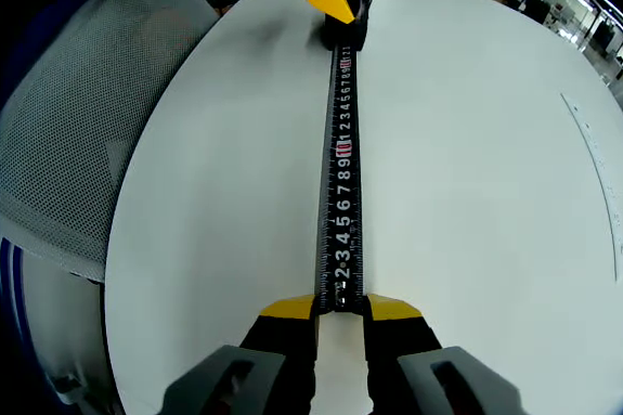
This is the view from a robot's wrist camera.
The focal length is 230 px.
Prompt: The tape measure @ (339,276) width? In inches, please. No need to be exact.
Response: That'd be about 1 inch.

